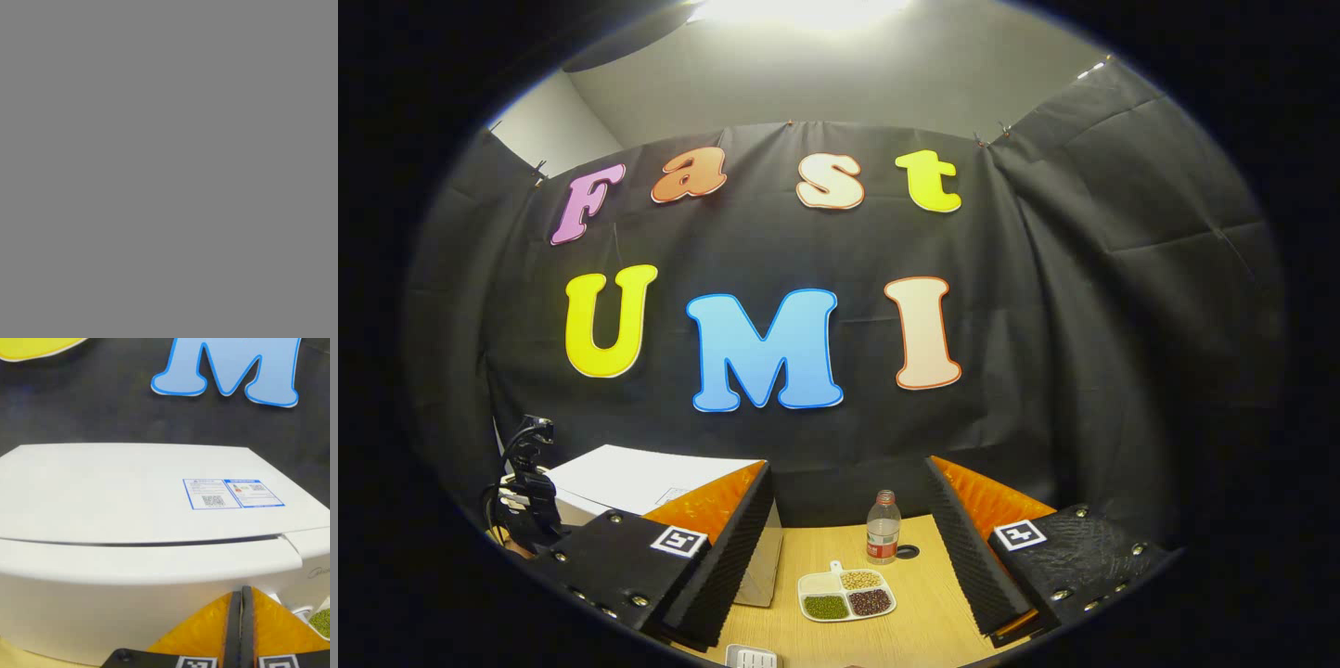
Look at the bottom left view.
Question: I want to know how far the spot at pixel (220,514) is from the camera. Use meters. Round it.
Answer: 0.19 m

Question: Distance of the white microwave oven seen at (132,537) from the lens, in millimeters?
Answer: 160 mm

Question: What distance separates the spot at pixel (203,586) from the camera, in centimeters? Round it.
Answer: 14 cm

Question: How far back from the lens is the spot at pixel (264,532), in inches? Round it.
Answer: 6 in

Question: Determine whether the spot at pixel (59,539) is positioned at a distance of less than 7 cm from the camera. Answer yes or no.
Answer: no

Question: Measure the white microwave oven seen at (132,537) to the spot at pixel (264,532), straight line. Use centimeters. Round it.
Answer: 10 cm

